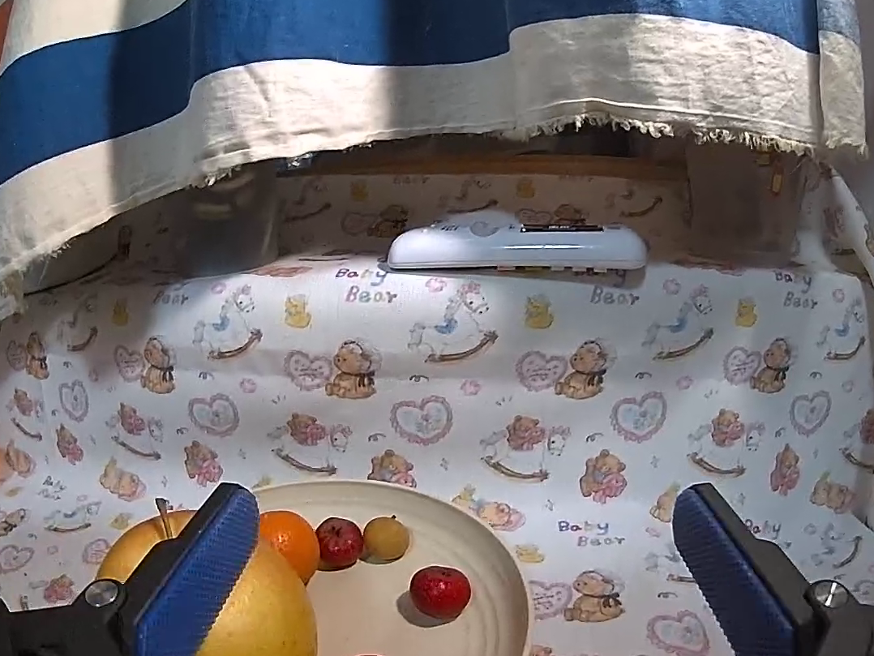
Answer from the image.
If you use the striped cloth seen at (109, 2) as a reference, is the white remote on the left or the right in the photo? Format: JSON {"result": "right"}
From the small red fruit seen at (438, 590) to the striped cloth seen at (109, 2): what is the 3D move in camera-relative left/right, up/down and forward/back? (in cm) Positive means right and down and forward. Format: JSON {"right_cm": -19, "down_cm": -30, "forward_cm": -2}
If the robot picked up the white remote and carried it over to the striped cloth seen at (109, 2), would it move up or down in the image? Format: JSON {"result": "up"}
